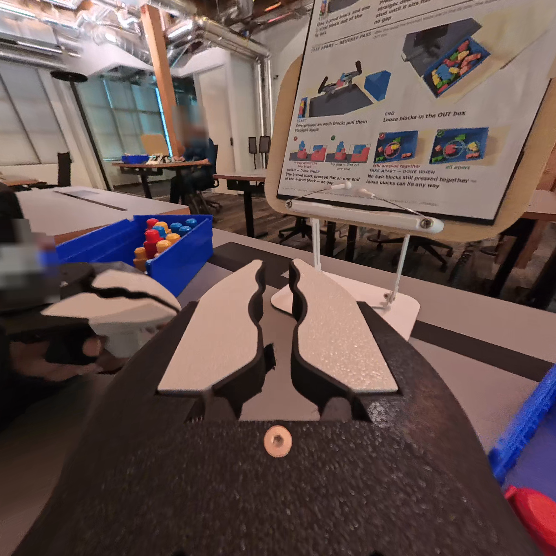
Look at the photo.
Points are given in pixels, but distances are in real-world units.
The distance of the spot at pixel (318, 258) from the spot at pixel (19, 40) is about 265.7 in.
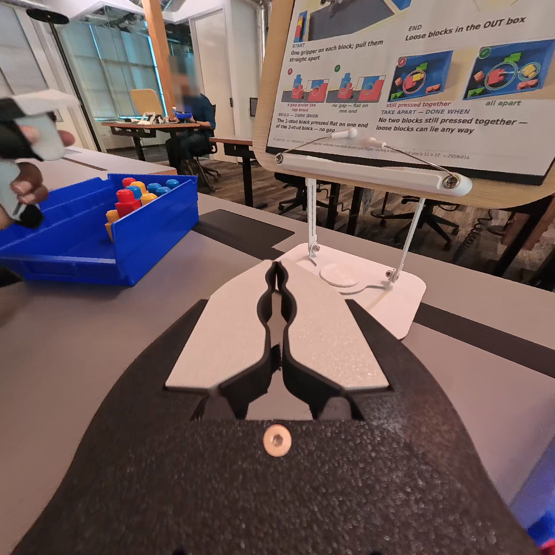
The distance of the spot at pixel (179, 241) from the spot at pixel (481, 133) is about 18.5 in.
